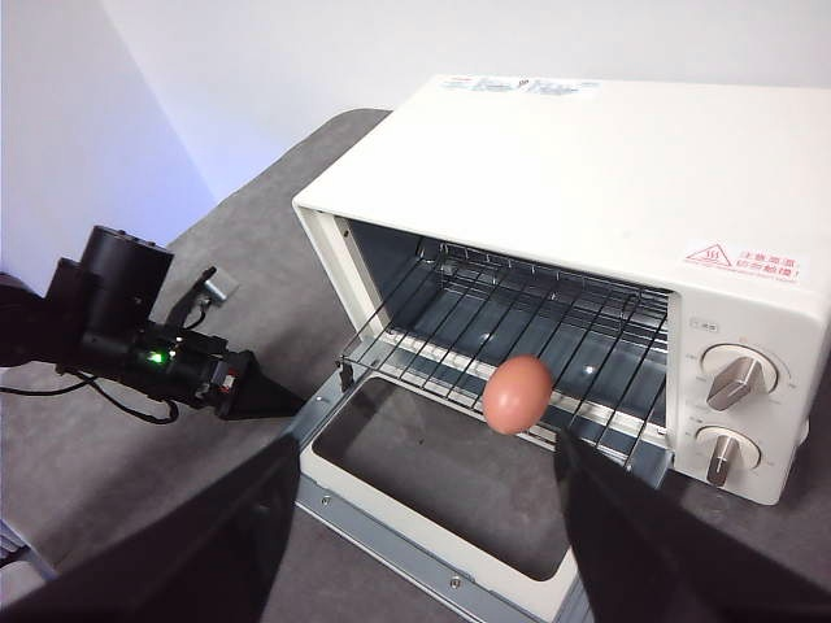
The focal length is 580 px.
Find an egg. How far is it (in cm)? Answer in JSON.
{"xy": [517, 390], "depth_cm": 39.8}
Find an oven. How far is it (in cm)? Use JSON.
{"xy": [547, 219], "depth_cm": 34.9}
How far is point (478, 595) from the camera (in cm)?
40.3
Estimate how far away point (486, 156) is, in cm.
41.8
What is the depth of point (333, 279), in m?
0.512
